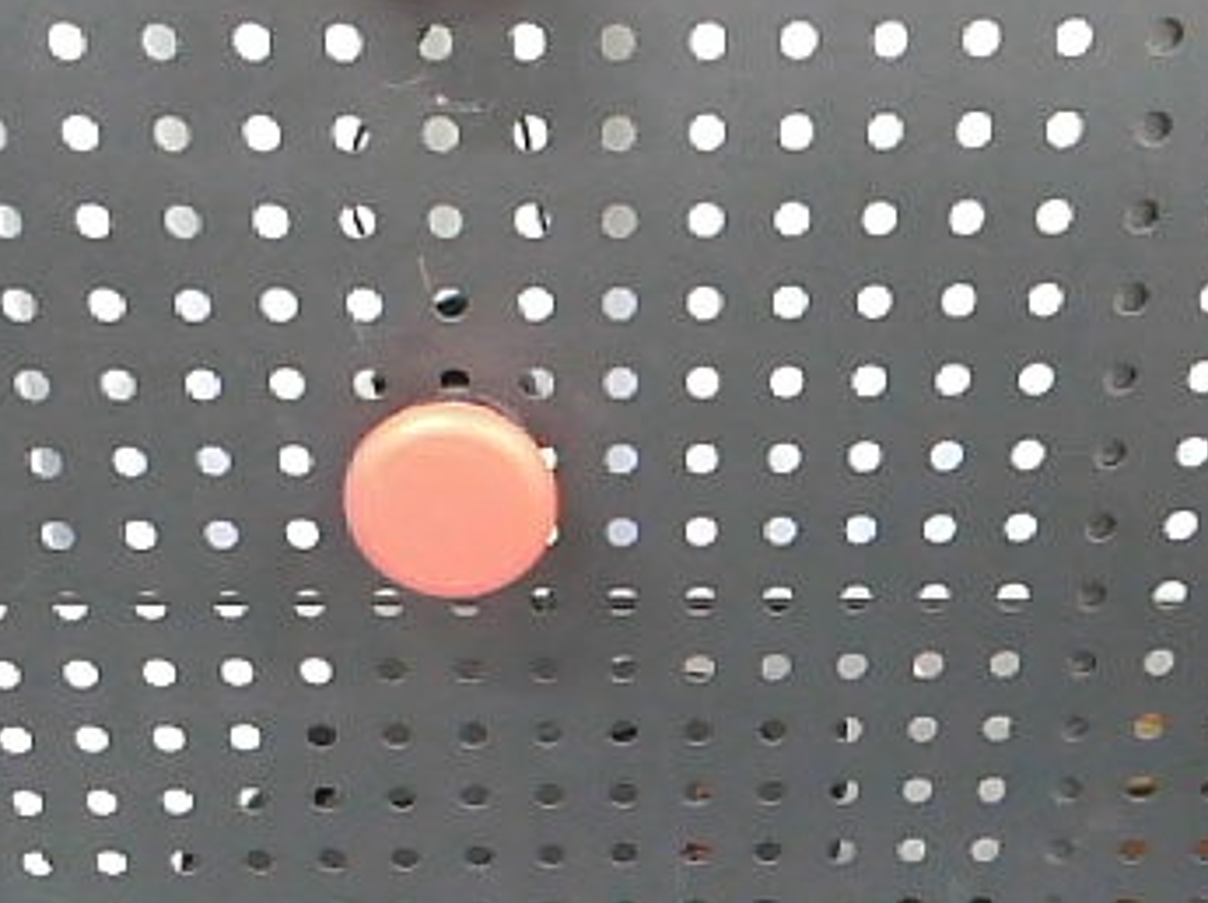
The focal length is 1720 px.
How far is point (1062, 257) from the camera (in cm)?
31.6
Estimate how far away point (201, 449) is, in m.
0.330
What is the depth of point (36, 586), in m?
0.344
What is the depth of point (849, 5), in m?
0.297
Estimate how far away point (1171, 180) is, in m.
0.312
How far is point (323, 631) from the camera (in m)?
0.350
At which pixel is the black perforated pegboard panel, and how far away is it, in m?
(414, 572), 0.319 m
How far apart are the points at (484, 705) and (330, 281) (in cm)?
9.4
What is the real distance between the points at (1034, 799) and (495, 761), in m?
0.116
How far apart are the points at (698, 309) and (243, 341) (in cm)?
8.5
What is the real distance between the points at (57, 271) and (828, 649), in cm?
16.5
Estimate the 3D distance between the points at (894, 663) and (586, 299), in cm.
9.9
